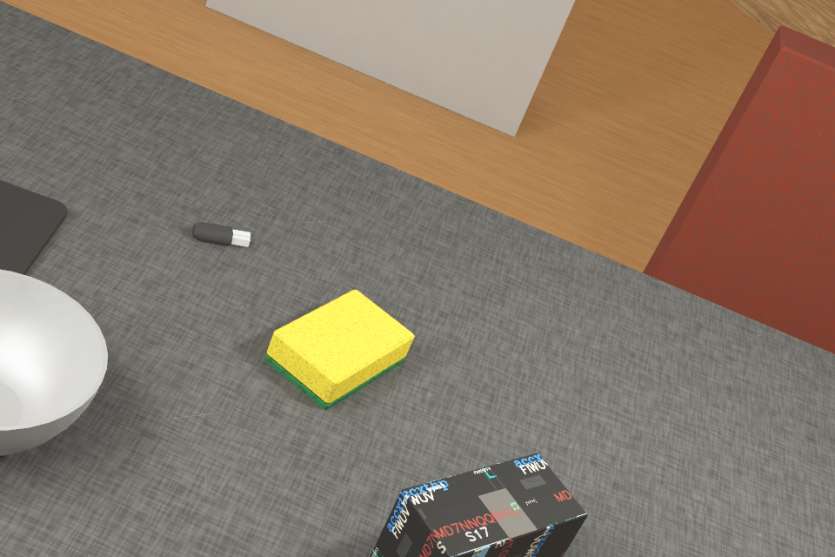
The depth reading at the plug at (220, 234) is 1.03 m.
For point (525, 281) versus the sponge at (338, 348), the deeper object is point (525, 281).
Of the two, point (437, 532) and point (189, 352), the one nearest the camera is point (437, 532).
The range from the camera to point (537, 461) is 0.86 m.
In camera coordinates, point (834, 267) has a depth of 1.85 m.
